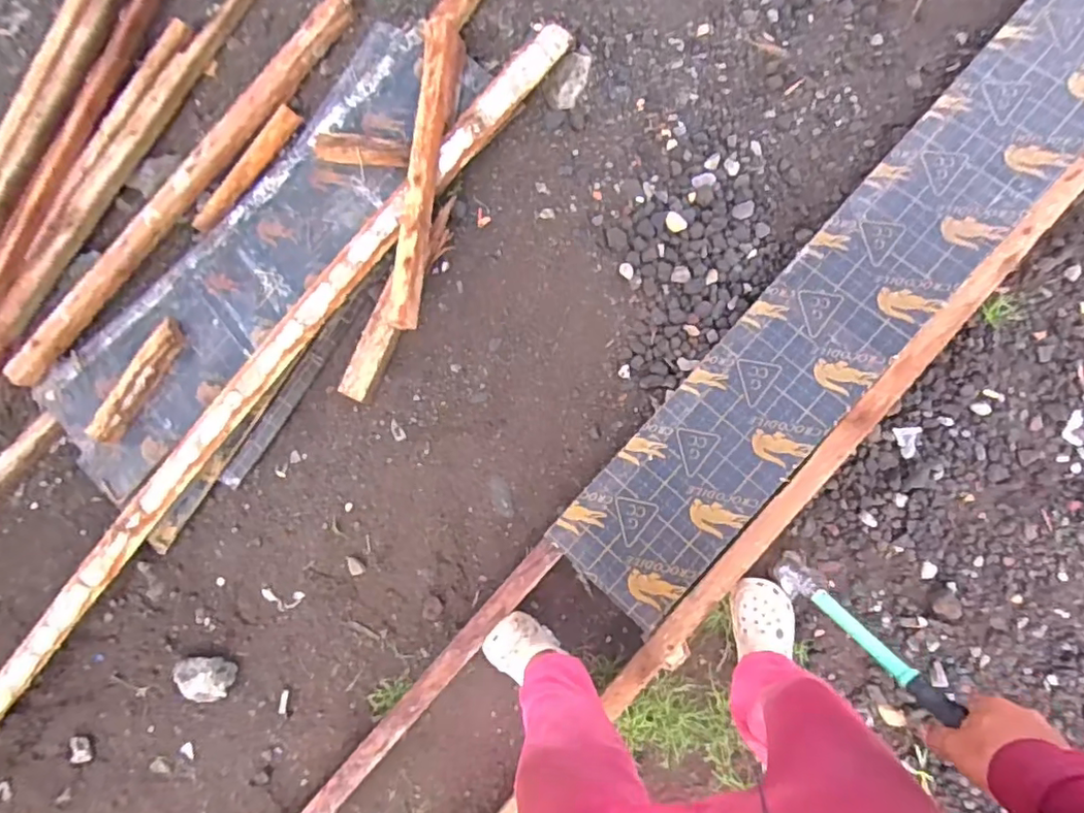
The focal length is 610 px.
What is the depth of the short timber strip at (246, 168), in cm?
135.8
